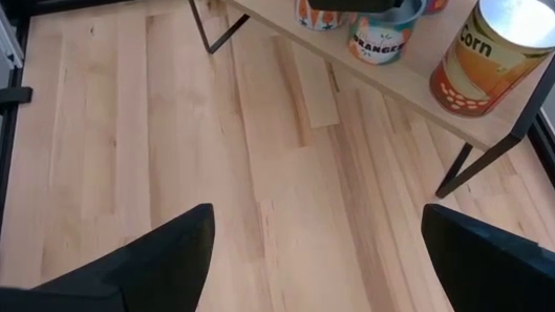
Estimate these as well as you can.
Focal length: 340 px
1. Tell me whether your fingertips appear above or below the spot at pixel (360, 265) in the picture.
Above
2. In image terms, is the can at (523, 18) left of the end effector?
Nope
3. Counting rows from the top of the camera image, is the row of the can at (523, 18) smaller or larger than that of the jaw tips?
Smaller
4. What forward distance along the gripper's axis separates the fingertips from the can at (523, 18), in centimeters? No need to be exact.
17
